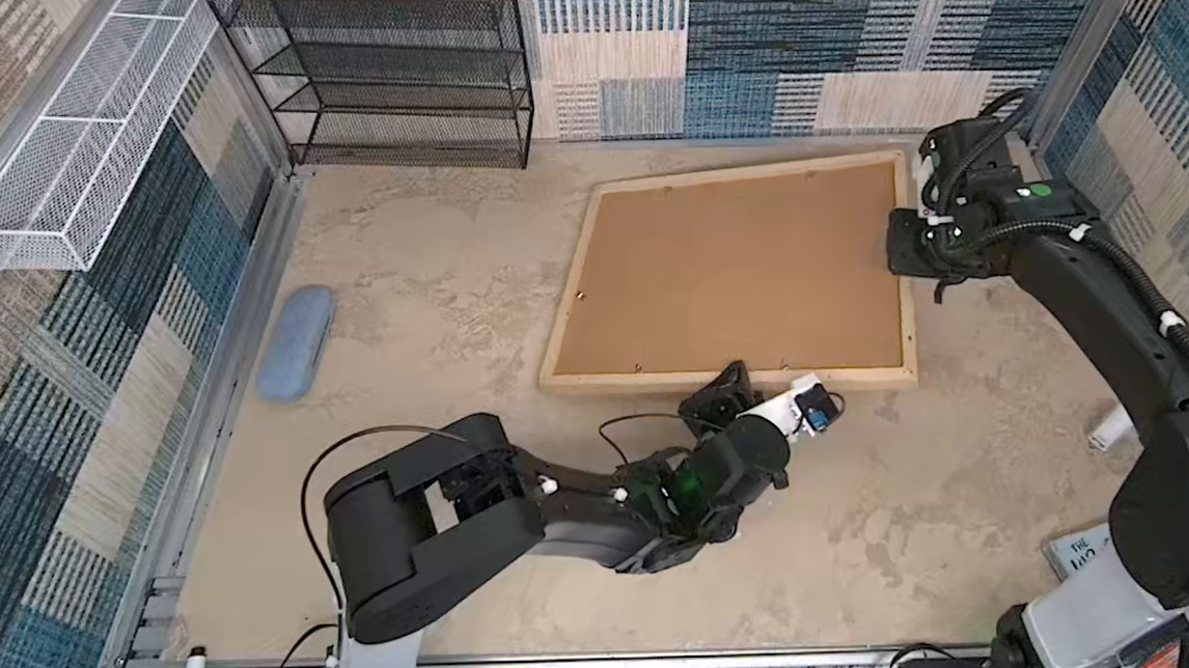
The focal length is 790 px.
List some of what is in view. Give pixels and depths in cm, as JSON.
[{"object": "black wire mesh shelf", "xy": [370, 46], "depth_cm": 112.1}, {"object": "white wire mesh basket", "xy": [46, 206], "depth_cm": 71.1}]
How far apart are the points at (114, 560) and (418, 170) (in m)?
0.620
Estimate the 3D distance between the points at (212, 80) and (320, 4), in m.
0.184
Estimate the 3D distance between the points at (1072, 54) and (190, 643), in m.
1.305
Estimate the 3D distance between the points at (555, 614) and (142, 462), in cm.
51.2
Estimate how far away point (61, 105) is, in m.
0.740
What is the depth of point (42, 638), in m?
0.753
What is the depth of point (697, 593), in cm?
82.3
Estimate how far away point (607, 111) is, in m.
1.237
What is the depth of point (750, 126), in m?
1.268
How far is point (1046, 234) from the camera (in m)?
0.586
